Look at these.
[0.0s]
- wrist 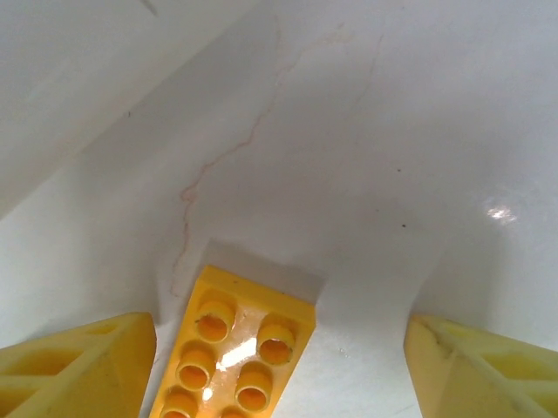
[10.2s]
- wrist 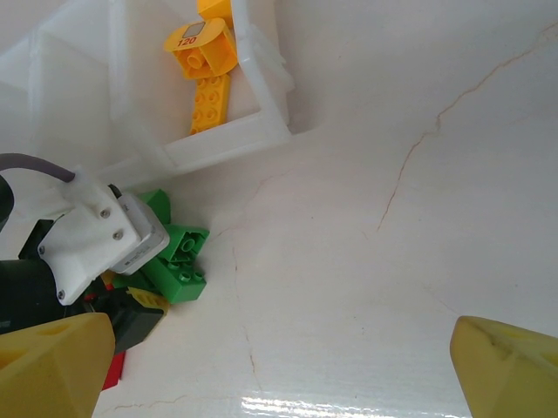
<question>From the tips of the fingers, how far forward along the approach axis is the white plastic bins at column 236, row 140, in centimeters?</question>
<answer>18.7</answer>
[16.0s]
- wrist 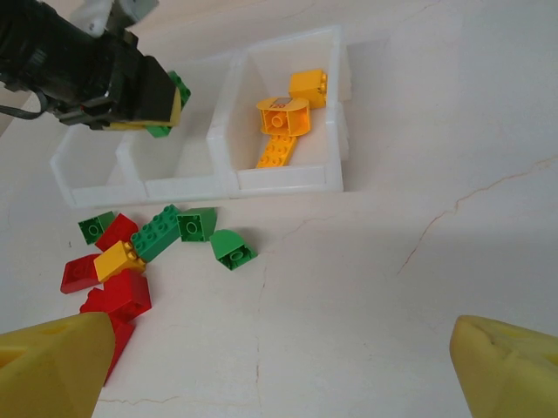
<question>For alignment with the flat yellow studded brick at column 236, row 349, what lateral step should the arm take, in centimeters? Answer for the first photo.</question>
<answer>left 1.2</answer>
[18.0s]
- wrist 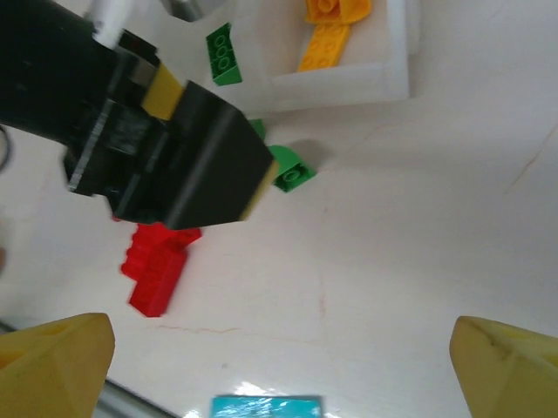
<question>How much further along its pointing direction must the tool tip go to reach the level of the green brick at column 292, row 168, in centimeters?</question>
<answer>19.3</answer>
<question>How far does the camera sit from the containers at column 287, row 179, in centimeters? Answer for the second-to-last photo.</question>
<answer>33.2</answer>
